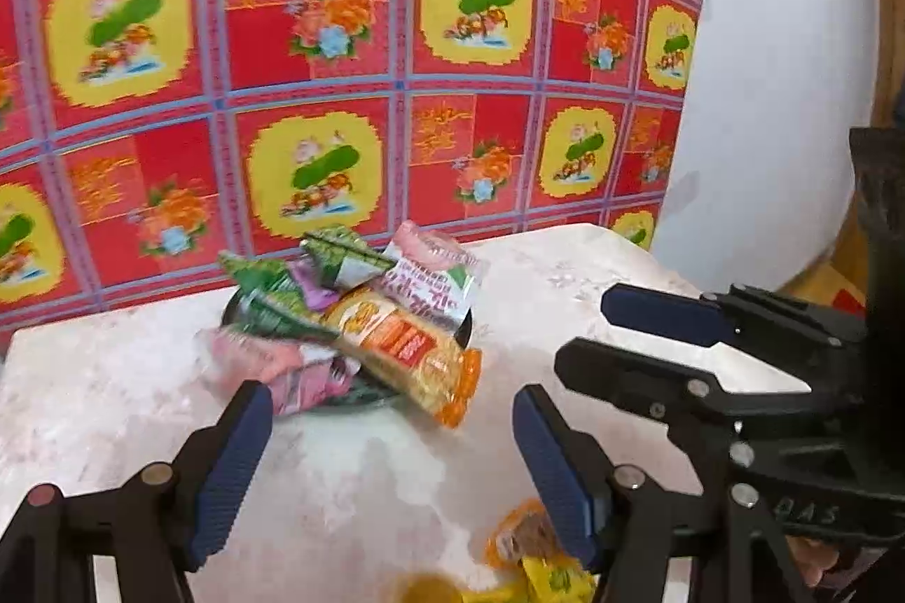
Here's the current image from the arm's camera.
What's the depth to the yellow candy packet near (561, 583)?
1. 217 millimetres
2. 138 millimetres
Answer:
2
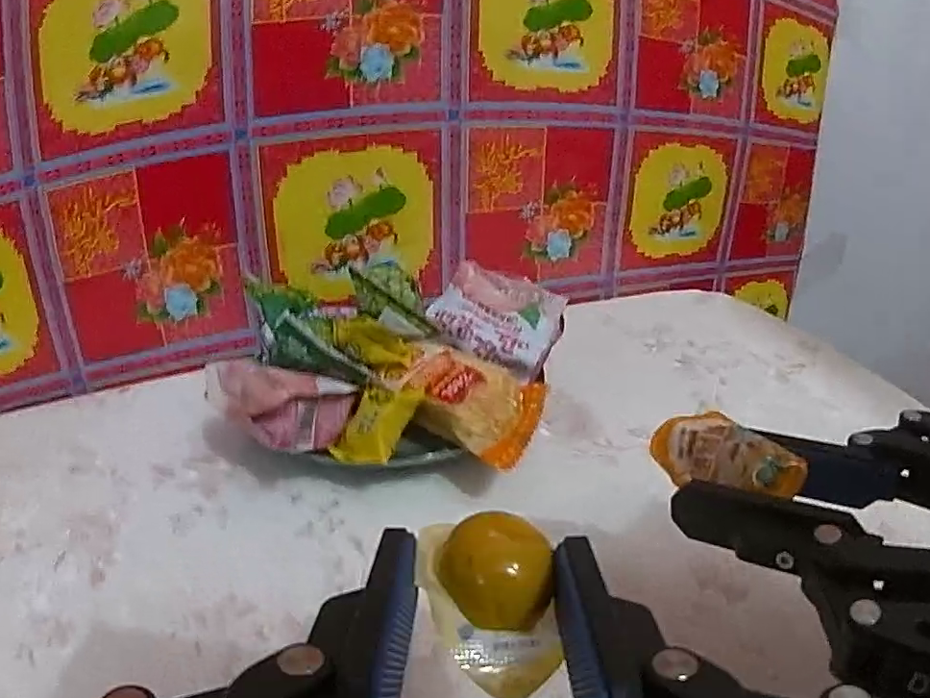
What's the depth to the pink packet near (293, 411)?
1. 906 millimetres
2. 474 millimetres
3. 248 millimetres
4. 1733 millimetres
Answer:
3
